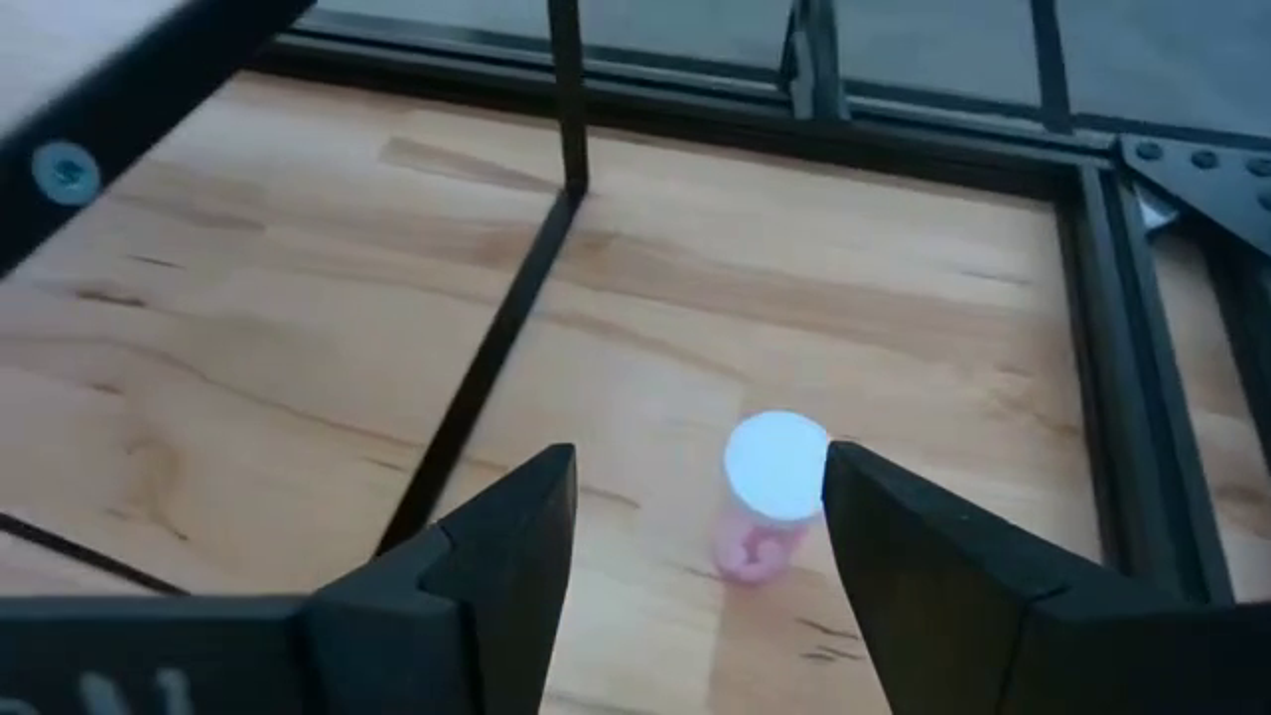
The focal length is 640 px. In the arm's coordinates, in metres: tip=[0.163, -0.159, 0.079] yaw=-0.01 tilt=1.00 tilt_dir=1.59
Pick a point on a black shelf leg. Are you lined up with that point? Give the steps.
Black shelf leg: at (487, 368)
Going straight down, the gripper lands at: (693, 615)
Error right in the image: about -0.070 m
Error up in the image: about 0.083 m
Image right, in the arm's axes = (cos(yaw), sin(yaw)) = (cos(-0.01), sin(-0.01)) = (1.000, -0.010)
Image up, in the arm's axes = (-sin(yaw), cos(yaw)) = (0.010, 1.000)
Move = error right * image right + error up * image up = -0.070 * (1.000, -0.010) + 0.083 * (0.010, 1.000) = (-0.069, 0.084) m
Target = tip + move = (0.163, -0.159) + (-0.069, 0.084) = (0.094, -0.075) m
Distance to move = sqrt((-0.069)^2 + 0.084^2) = 0.109 m
Lined up (within 0.02 m)? 0.109 >= 0.02, so no
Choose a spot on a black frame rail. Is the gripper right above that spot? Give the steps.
Black frame rail: at (1113, 378)
Going straight down, the gripper lands at: (693, 615)
Error right in the image: about 0.141 m
Error up in the image: about 0.071 m
Image right, in the arm's axes = (cos(yaw), sin(yaw)) = (cos(-0.01), sin(-0.01)) = (1.000, -0.010)
Image up, in the arm's axes = (-sin(yaw), cos(yaw)) = (0.010, 1.000)
Move = error right * image right + error up * image up = 0.141 * (1.000, -0.010) + 0.071 * (0.010, 1.000) = (0.142, 0.070) m
Target = tip + move = (0.163, -0.159) + (0.142, 0.070) = (0.305, -0.089) m
Distance to move = sqrt(0.142^2 + 0.070^2) = 0.158 m
Lined up (within 0.02 m)? 0.158 >= 0.02, so no
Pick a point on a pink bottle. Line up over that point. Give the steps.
Pink bottle: at (767, 497)
Going straight down, the gripper lands at: (693, 615)
Error right in the image: about 0.016 m
Error up in the image: about 0.010 m
Image right, in the arm's axes = (cos(yaw), sin(yaw)) = (cos(-0.01), sin(-0.01)) = (1.000, -0.010)
Image up, in the arm's axes = (-sin(yaw), cos(yaw)) = (0.010, 1.000)
Move = error right * image right + error up * image up = 0.016 * (1.000, -0.010) + 0.010 * (0.010, 1.000) = (0.016, 0.010) m
Target = tip + move = (0.163, -0.159) + (0.016, 0.010) = (0.179, -0.149) m
Distance to move = sqrt(0.016^2 + 0.010^2) = 0.019 m
Lined up to begin with (within 0.02 m)? 0.019 < 0.02, so yes
